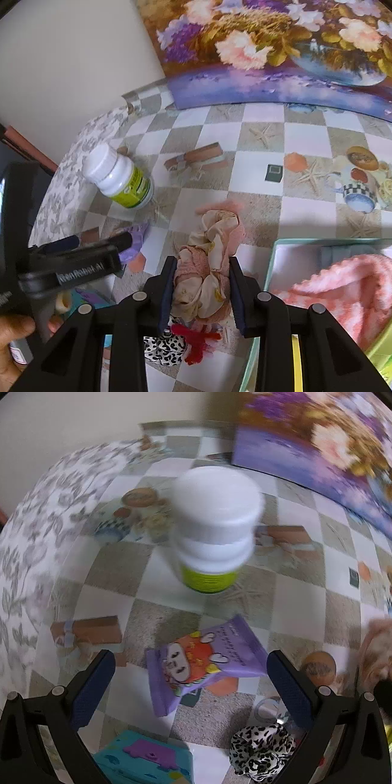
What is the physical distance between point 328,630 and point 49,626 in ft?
1.026

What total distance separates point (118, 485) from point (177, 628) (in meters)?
0.230

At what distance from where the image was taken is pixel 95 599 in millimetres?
174

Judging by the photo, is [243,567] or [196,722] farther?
[243,567]

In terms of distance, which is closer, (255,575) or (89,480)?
(255,575)

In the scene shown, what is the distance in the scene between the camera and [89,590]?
178 millimetres

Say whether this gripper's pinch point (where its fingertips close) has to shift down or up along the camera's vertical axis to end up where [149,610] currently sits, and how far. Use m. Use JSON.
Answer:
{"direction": "up", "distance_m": 0.021}

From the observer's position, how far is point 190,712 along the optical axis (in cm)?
13.7

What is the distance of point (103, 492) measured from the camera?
0.232 metres

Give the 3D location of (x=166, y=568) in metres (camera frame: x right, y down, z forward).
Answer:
(-0.029, -0.020, 0.184)

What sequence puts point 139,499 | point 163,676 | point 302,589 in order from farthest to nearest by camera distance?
point 139,499 > point 302,589 > point 163,676

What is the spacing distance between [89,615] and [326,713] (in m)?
0.204

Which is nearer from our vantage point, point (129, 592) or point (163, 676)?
point (163, 676)

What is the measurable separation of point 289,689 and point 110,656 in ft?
0.336

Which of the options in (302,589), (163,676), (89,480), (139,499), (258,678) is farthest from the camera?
(89,480)

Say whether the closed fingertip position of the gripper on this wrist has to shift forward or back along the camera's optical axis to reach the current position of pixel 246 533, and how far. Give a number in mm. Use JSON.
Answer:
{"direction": "back", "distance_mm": 37}

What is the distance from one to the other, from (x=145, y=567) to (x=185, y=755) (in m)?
0.185

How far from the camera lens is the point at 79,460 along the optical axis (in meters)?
0.288

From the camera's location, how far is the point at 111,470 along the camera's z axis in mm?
254

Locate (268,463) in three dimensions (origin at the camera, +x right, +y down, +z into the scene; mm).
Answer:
(112, -194, 223)

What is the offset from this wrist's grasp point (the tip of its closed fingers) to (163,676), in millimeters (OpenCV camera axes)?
(-20, 24, -1)

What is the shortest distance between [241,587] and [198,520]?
10.8cm

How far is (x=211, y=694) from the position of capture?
14.3 centimetres

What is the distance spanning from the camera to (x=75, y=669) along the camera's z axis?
0.148m

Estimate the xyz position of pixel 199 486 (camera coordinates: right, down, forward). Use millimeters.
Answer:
(2, -54, 88)

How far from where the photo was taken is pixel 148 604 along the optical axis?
0.172 m

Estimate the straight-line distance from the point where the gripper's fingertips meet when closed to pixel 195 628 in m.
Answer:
0.036
